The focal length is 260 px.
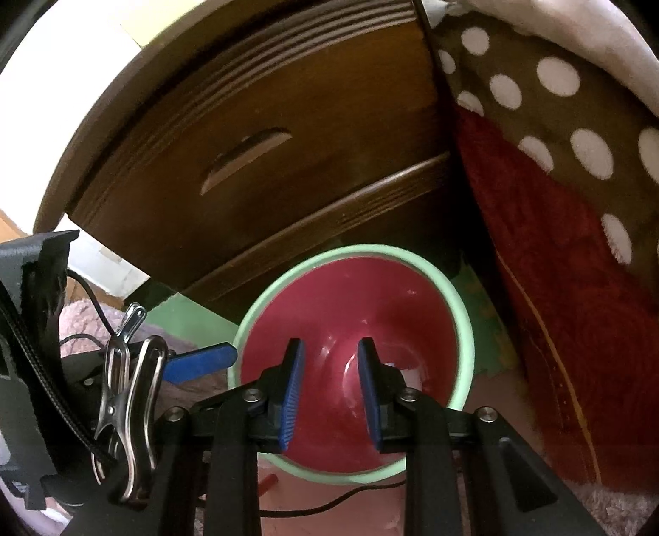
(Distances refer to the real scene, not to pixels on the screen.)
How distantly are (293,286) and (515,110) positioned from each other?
29.0 cm

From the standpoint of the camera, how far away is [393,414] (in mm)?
71

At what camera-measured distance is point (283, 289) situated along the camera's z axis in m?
0.31

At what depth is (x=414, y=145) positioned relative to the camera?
23.4cm

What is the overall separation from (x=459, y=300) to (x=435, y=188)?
14.7 cm

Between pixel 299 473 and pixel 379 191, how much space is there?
29.2 centimetres

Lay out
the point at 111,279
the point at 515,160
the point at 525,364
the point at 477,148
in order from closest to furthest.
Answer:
1. the point at 515,160
2. the point at 477,148
3. the point at 525,364
4. the point at 111,279

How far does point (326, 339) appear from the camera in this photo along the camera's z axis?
41.2cm

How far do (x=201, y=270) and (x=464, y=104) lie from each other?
1.099 feet

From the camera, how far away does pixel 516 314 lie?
0.25 m

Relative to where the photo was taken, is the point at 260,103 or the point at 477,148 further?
the point at 477,148

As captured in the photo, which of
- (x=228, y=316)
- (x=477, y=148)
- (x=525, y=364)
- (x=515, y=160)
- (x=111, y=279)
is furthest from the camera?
(x=111, y=279)

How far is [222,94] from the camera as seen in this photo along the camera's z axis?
152 millimetres

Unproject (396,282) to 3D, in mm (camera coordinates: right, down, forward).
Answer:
(74, 15, 283)

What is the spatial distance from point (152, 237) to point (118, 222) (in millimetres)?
45

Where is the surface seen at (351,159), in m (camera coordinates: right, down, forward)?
(0.021, -0.103, 0.234)

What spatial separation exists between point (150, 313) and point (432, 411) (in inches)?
42.27

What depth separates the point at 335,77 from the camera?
0.17m

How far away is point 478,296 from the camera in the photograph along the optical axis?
0.40 metres

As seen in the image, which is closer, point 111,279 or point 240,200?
point 240,200

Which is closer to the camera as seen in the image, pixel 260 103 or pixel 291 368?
pixel 291 368

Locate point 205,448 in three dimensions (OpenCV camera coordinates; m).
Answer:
(-0.042, 0.060, 0.065)

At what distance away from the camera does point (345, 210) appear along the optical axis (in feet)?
0.92
